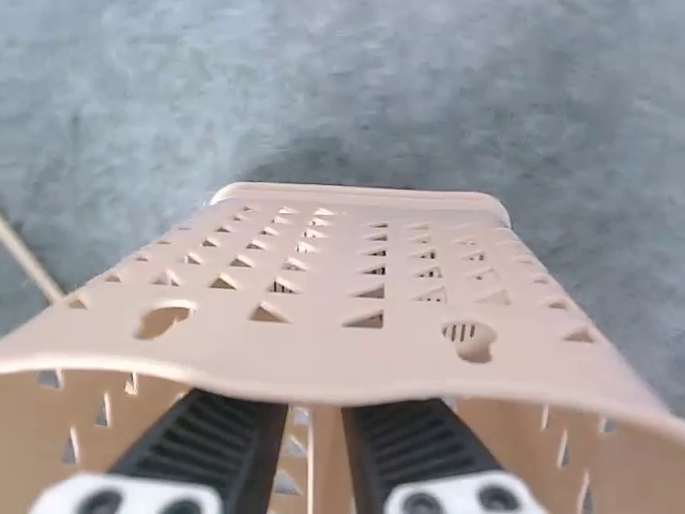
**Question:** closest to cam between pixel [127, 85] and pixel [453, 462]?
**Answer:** Pixel [453, 462].

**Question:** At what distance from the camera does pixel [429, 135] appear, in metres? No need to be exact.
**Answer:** 0.25 metres.

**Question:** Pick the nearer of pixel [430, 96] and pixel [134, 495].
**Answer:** Pixel [134, 495].

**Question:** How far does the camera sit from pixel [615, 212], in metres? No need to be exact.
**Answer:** 0.24 metres.

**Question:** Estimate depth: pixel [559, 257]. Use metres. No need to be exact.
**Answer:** 0.24 metres.

